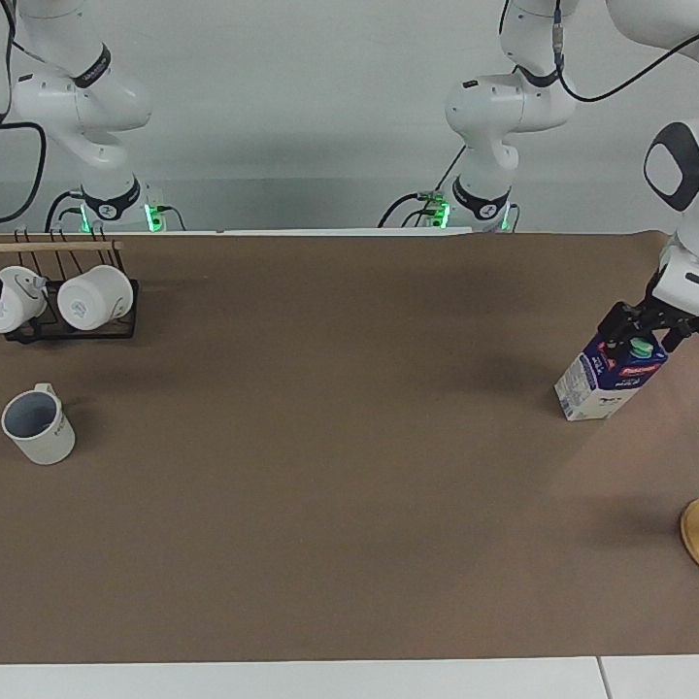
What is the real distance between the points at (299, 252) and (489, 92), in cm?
46.4
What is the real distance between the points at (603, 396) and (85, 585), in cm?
81.4
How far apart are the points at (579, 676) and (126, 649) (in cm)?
59.4
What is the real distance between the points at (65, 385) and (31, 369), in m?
0.08
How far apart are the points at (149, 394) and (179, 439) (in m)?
0.10
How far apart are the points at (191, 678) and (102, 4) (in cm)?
146.9
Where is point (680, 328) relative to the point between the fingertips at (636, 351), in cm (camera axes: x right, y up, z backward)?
2.4, 3.2, 6.2
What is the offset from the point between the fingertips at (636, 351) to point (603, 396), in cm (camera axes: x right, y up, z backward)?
-2.1, -6.9, -5.2
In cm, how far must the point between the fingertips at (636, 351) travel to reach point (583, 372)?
9.5
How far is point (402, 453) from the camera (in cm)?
96.1
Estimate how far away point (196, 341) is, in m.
1.08
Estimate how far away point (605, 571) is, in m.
0.86
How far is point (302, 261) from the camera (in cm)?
120.7
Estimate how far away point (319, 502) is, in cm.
91.0
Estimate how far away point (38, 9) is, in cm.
93.2
